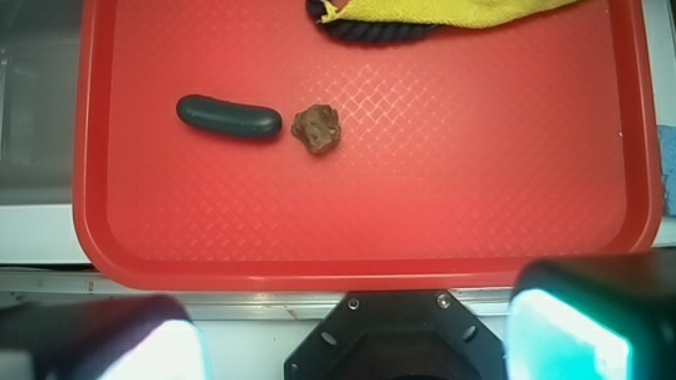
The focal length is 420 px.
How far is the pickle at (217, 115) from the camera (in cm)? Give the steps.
Physical span ≈ 7.2 cm
Edge pixels: (176, 108), (281, 128)
Span in pixels = √((281 − 176)² + (128 − 108)²) = 107 px
Distance from the camera = focal length × physical span ÷ span in pixels = 420 × 7.2 ÷ 107 = 28.3 cm
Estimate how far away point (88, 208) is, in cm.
27.9
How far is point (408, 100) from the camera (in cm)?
29.6
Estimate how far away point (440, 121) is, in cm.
29.5
